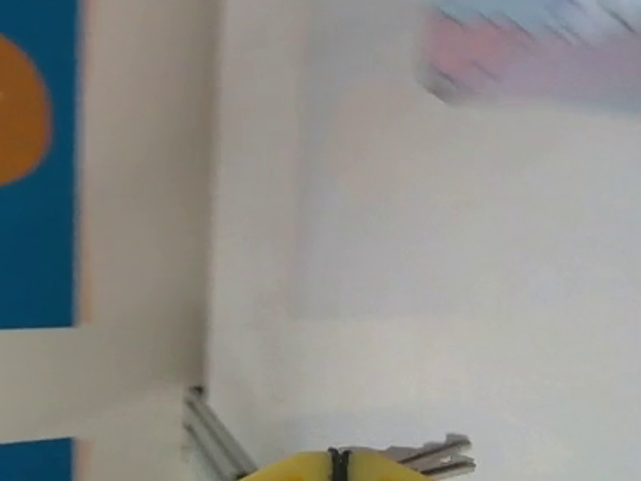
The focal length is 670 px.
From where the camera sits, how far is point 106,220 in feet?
2.393

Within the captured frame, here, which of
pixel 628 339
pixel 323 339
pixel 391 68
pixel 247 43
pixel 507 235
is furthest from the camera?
pixel 247 43

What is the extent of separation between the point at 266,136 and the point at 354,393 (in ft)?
0.800

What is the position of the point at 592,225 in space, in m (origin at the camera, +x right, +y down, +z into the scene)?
(0.095, -0.005, 0.230)

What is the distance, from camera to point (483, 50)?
0.553 feet

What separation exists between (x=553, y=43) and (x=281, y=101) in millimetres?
390

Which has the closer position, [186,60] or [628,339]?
[628,339]

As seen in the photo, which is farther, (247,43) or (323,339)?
(247,43)

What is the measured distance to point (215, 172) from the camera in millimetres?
700

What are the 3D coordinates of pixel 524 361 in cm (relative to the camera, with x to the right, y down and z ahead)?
(8.0, 4.7, 25.9)

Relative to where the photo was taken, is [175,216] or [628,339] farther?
[175,216]

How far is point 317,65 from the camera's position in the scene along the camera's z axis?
17.99 inches

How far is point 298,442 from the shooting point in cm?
47.1

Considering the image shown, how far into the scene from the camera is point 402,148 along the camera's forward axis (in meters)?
0.350

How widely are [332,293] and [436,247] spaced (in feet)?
0.397

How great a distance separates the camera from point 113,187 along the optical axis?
2.396 feet

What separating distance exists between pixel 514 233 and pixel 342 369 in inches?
6.92

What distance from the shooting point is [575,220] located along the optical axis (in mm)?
237

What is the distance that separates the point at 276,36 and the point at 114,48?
0.267m

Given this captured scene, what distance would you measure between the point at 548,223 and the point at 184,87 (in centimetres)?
57.9

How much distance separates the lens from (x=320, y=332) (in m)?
0.441

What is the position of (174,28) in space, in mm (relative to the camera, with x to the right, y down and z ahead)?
(-161, -235, 743)

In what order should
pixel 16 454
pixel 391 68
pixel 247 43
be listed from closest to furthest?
pixel 391 68 < pixel 247 43 < pixel 16 454
